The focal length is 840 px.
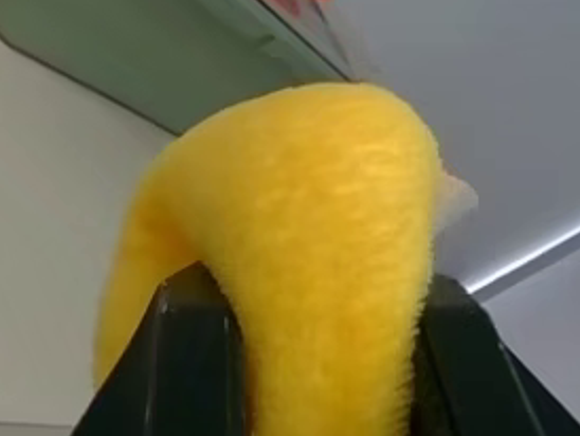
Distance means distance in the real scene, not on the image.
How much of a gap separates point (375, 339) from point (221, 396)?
1.5 cm

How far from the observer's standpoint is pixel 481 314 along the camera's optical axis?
7.5 centimetres

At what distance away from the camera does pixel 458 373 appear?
68mm

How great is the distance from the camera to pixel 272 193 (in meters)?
0.08

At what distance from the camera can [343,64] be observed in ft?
2.16

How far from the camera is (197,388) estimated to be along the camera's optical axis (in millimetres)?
63

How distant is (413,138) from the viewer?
0.08 m

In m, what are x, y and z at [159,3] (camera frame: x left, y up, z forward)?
(0.086, 0.140, 0.539)

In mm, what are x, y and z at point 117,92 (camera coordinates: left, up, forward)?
(131, 95, 620)

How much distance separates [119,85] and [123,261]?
526mm

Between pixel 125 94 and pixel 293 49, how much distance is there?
13.3 cm

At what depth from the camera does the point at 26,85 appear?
542 mm

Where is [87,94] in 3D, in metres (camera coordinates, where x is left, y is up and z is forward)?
(0.151, 0.092, 0.611)

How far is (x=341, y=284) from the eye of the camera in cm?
7.1

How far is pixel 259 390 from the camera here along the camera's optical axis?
69 millimetres

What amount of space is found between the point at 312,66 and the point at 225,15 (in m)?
0.09
